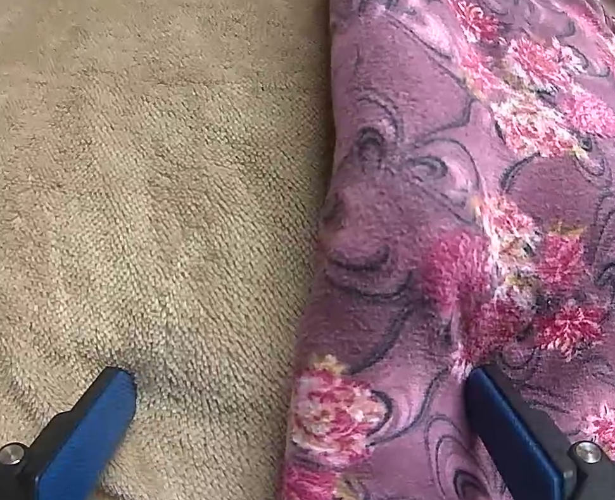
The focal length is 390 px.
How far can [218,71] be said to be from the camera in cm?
15.0

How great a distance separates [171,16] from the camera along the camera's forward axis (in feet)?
0.519

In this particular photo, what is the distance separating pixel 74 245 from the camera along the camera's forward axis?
124mm

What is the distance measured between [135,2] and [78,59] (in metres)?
0.045

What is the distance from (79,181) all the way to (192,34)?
84 millimetres

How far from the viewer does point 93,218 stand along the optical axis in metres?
0.127

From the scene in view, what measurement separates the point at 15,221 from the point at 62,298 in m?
0.041

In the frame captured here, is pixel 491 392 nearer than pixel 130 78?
Yes

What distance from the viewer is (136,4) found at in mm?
160

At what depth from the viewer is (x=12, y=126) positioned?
5.31 inches

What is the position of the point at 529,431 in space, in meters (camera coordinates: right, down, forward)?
(0.050, 0.040, 0.070)

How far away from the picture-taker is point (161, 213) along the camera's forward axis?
5.08 inches

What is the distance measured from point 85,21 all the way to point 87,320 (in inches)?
6.04

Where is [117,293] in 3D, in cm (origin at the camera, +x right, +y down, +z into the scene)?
(-6.4, 1.4, 12.1)

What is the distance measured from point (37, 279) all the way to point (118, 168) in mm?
52

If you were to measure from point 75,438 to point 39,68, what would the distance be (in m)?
0.172

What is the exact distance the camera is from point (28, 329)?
11.3 centimetres

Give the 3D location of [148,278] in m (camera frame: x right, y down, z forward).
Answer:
(-0.053, 0.009, 0.122)

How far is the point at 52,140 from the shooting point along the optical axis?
135 mm

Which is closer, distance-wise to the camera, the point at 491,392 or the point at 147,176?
the point at 491,392
